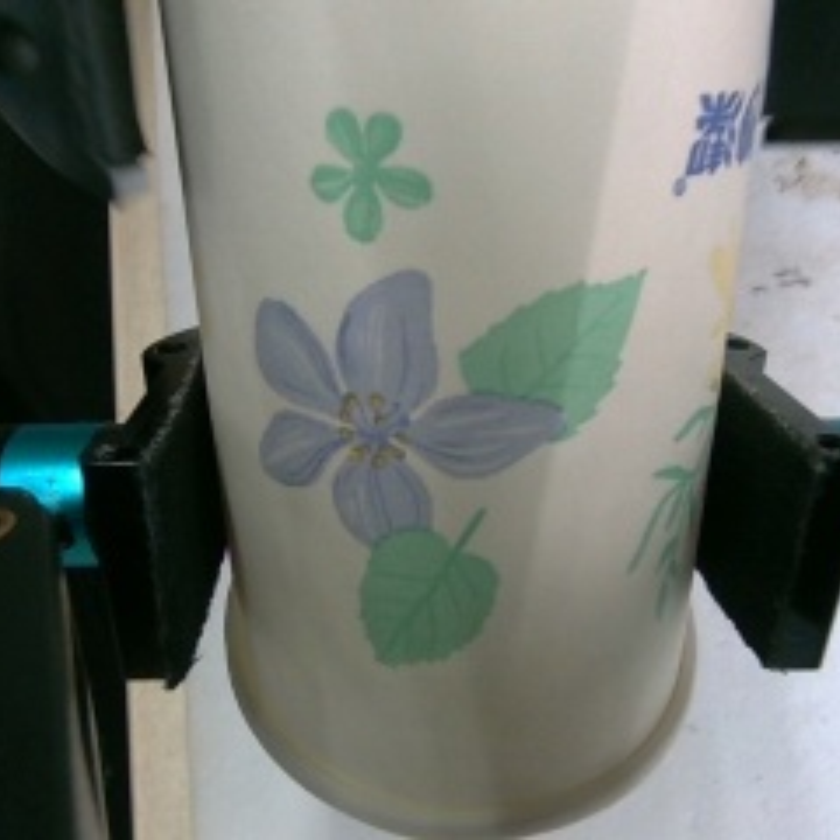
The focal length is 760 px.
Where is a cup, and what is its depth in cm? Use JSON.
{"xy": [463, 162], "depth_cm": 6.1}
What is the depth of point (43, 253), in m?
0.308
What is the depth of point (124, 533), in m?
0.080
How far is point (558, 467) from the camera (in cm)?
7.4
